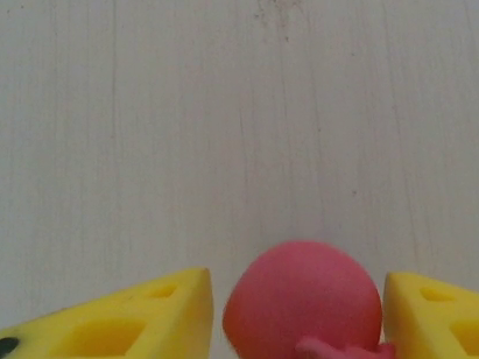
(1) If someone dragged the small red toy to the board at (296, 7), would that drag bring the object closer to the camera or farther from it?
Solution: farther
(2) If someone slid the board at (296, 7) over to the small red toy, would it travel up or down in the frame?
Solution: down
